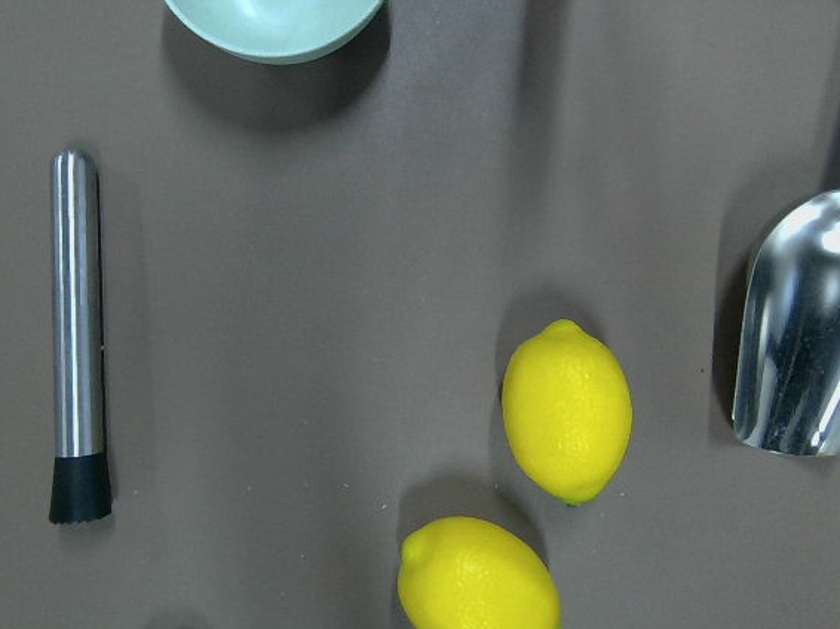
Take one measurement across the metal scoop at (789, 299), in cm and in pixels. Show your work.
True size ≈ 13.1 cm
Opposite edges: (789, 214), (789, 453)
Size in the image = 453 - 214 = 239 px
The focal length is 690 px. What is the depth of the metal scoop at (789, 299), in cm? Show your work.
Depth = focal length × true size / size in the image = 690 × 13.1 / 239 = 37.8 cm
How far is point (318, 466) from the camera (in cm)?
39.2
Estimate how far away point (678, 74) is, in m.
0.400
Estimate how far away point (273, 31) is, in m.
0.399
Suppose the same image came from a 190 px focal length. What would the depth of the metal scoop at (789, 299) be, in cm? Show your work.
Depth = focal length × true size / size in the image = 190 × 13.1 / 239 = 10.4 cm
